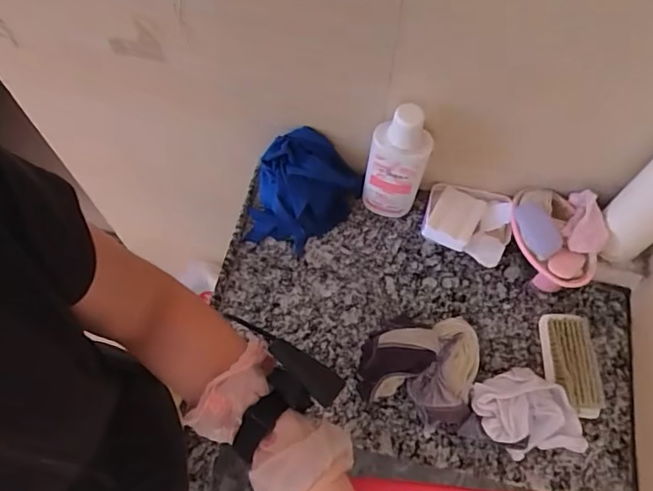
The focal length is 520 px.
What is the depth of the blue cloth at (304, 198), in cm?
77.2
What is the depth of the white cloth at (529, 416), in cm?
65.9
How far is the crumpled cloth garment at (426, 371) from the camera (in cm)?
68.1
